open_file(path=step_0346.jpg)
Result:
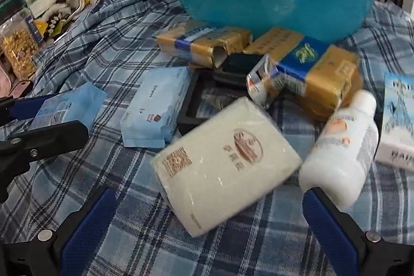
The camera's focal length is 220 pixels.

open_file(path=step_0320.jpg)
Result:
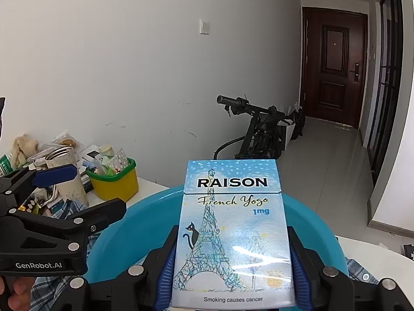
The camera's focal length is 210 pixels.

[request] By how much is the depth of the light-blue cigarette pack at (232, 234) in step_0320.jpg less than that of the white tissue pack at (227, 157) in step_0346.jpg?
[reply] 0.8 in
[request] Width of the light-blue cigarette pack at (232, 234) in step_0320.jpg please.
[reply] approx. 2.1 in
